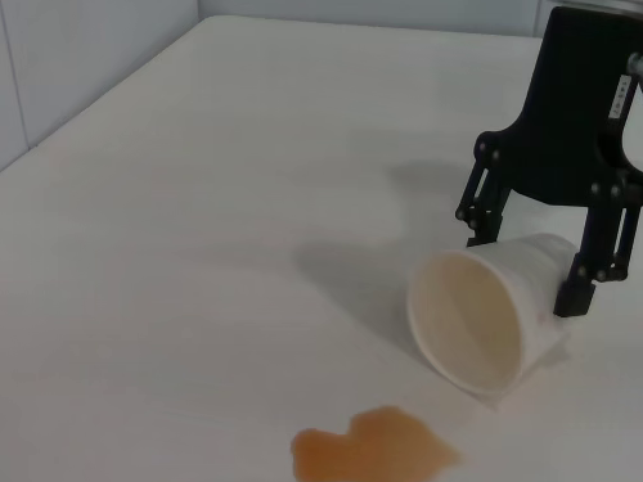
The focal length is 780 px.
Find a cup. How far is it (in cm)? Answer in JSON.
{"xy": [480, 316], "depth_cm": 42.1}
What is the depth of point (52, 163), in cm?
65.9
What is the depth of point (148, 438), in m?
0.393
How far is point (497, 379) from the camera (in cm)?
41.1
